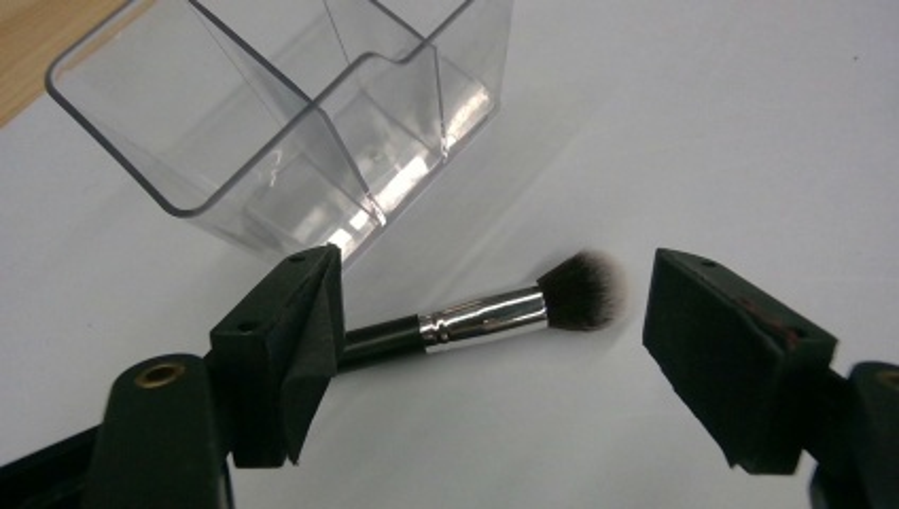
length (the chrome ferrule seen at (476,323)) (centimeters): 5
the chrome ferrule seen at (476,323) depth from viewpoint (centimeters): 18
